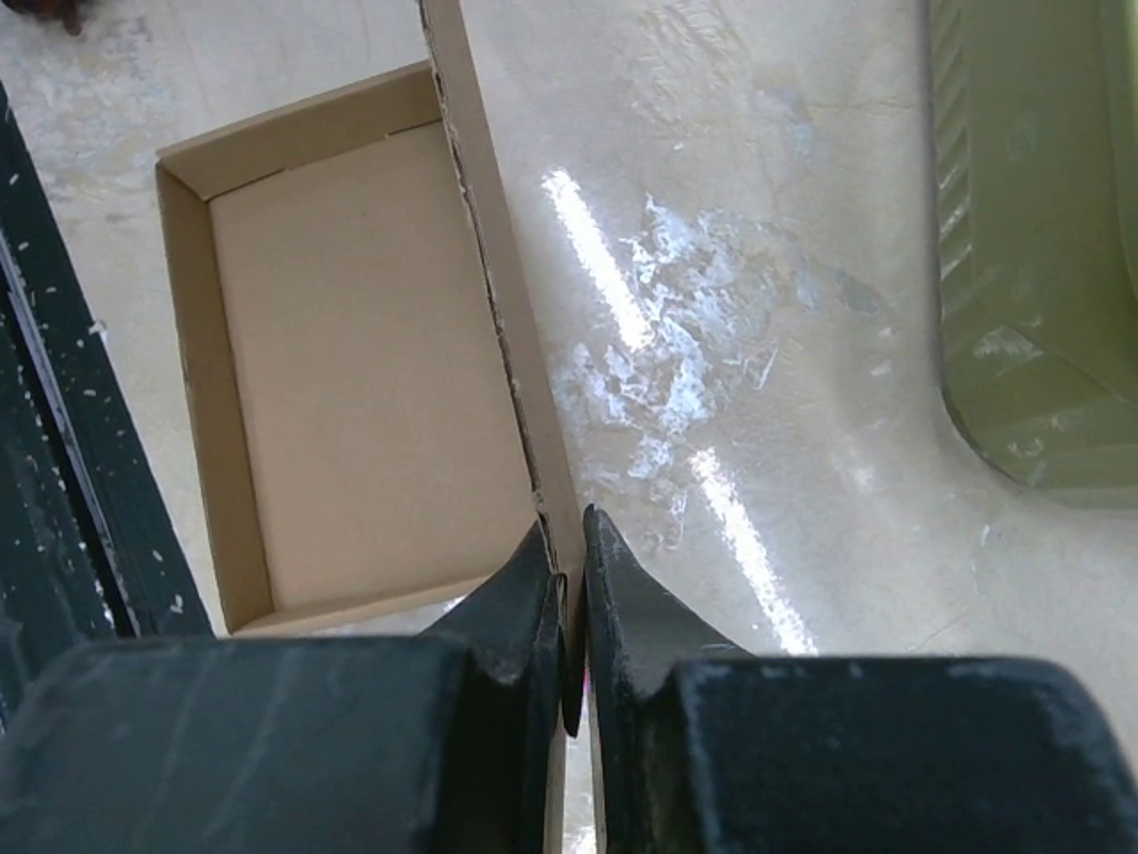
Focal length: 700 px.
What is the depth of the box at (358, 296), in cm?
27.6
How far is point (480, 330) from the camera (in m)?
0.29
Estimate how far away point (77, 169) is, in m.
0.36
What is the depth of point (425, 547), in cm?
28.0
